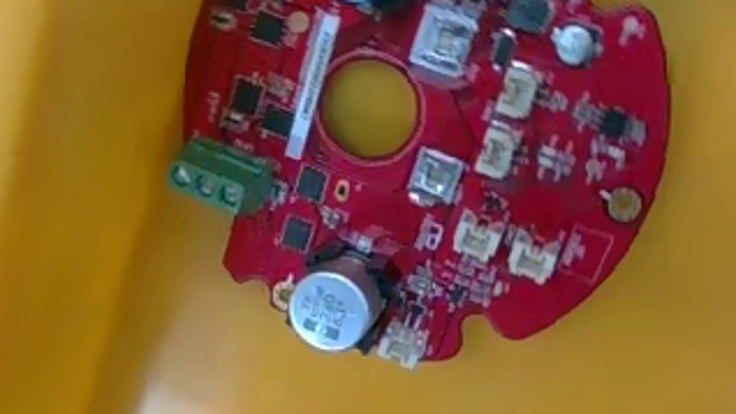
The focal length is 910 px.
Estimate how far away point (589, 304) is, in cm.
19.0
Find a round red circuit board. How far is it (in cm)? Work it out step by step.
Location: (433, 107)
Opposite edges: (193, 37), (659, 184)
Apparent size = sqrt((659 - 193)^2 + (184 - 37)^2) = 489 px
True size: about 9.2 cm
Distance = focal length * true size / apparent size = 910 * 9.2 / 489 = 17.1 cm
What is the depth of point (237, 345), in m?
0.202
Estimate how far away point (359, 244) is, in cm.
17.9
